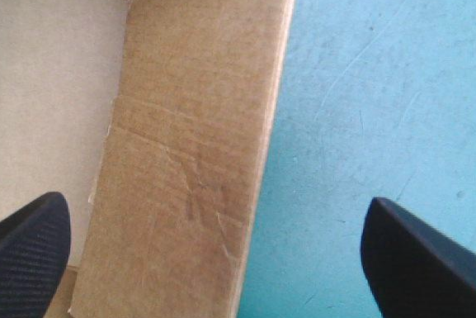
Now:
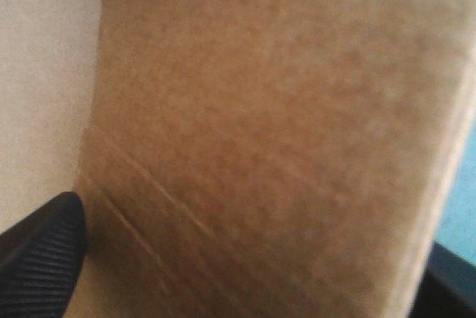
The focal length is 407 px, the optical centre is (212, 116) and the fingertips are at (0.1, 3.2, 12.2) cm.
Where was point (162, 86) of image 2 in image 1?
[166, 56]
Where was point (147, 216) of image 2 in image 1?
[159, 129]
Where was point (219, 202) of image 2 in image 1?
[199, 101]
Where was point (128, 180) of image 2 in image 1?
[146, 115]
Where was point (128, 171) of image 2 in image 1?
[145, 110]
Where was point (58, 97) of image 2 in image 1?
[106, 94]
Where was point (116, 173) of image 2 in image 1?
[138, 115]
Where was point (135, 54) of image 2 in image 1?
[149, 45]
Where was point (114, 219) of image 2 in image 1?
[137, 141]
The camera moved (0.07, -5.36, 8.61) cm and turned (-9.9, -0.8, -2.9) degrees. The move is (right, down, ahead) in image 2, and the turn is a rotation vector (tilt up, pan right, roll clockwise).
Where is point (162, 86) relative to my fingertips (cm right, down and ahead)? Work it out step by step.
In image 1: (166, 56)
Lens distortion: small
Corrected for the turn = (166, 56) rotated by (9.9, 0.8, 2.9) degrees = (175, -21)
Shift in y = -21 − 86 = -107 px
Pixels from centre = -21 − 116 = -137 px
Depth = (focal length × move down − pixels from centre × move ahead) / shift = (407 × (-5.36) − (-137) × 8.61) / (-107) = (-2181.52 − (-1179.57)) / (-107) = -1001.95 / (-107) = 9.4 cm
Right of the camera = (x − centre x) × depth / focal length = (162 − 212) × 9.4 / 407 = -1.2 cm
Down from the camera = (y − centre y) × depth / focal length = (86 − 116) × 9.4 / 407 = -0.7 cm
Offset = (right, down, depth) − fingertips = (-1.2, -0.7, 9.4) − (0.1, 3.2, 12.2) = (-1.3, -3.9, -2.8) cm
Between the fingers? no
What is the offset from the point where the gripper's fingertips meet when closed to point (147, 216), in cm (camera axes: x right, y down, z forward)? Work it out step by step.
In image 1: (159, 129)
Lens distortion: small
Corrected for the turn = (159, 129) rotated by (9.9, 0.8, 2.9) degrees = (165, 56)
Shift in y = 56 − 216 = -160 px
Pixels from centre = 56 − 116 = -60 px
Depth = (focal length × move down − pixels from centre × move ahead) / shift = (407 × (-5.36) − (-60) × 8.61) / (-160) = (-2181.52 − (-516.6)) / (-160) = -1664.92 / (-160) = 10.4 cm
Right of the camera = (x − centre x) × depth / focal length = (147 − 212) × 10.4 / 407 = -1.7 cm
Down from the camera = (y − centre y) × depth / focal length = (216 − 116) × 10.4 / 407 = 2.6 cm
Offset = (right, down, depth) − fingertips = (-1.7, 2.6, 10.4) − (0.1, 3.2, 12.2) = (-1.8, -0.6, -1.8) cm
Between the fingers? maybe
